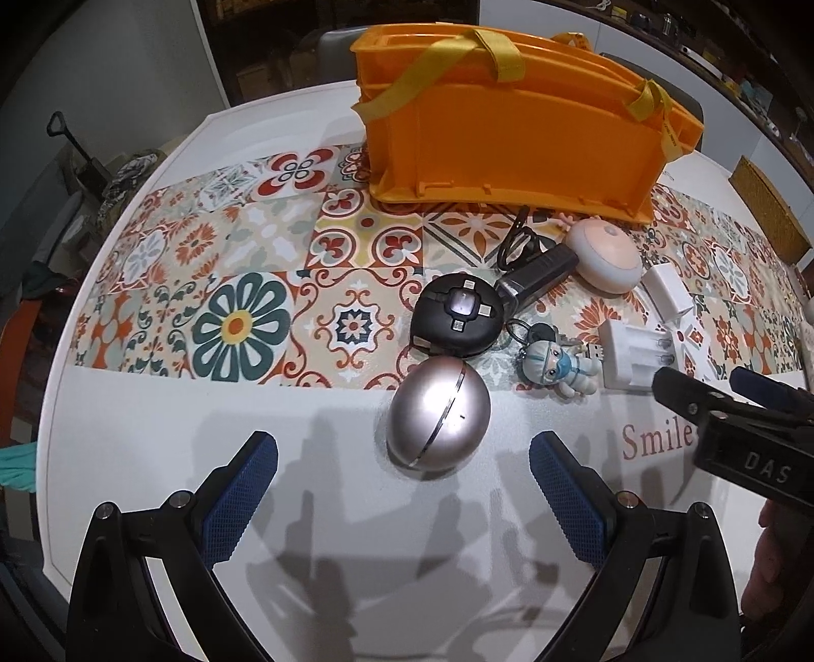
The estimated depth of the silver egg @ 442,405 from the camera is 15.3 cm.
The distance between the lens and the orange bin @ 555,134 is 17.7 cm.
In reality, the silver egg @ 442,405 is 5.1 cm wide.
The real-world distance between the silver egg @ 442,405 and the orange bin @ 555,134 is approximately 21.5 cm.
